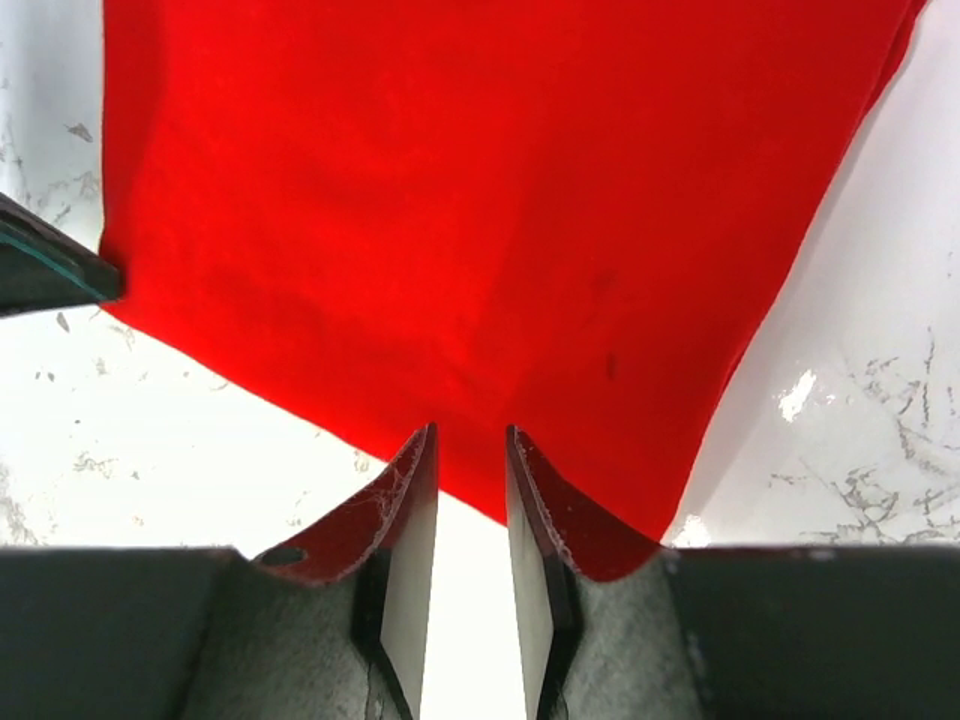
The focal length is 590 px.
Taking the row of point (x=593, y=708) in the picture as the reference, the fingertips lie above it.
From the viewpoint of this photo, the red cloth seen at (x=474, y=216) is 0.18 m away.
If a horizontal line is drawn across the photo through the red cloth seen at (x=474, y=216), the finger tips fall below it.
